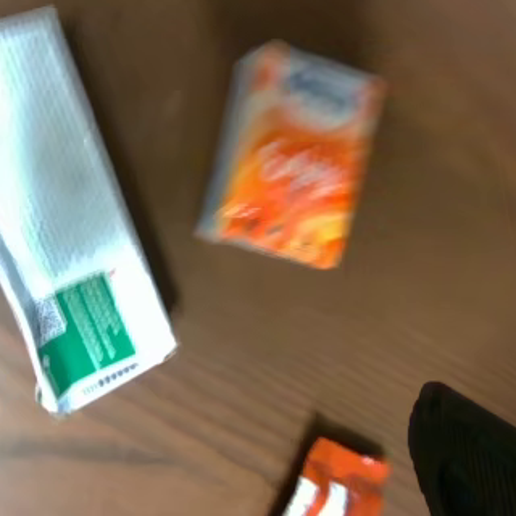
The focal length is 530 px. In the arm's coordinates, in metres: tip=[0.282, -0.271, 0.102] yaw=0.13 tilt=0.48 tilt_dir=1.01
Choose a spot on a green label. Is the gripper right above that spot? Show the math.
Green label: pixel (84, 344)
Spot straight below the gripper: (105, 301)
Error right in the image: about -0.008 m
Error up in the image: about -0.014 m
Image right, in the arm's axes = (cos(yaw), sin(yaw)) = (cos(0.13), sin(0.13)) = (0.992, 0.130)
Image up, in the arm's axes = (-sin(yaw), cos(yaw)) = (-0.130, 0.992)
Move = error right * image right + error up * image up = -0.008 * (0.992, 0.130) + (-0.014) * (-0.130, 0.992) = (-0.006, -0.015) m
New position = tip + move = (0.282, -0.271) + (-0.006, -0.015) = (0.276, -0.286) m
Distance to move = sqrt((-0.006)^2 + (-0.015)^2) = 0.016 m
Lined up (within 0.02 m)? 0.016 < 0.02, so yes
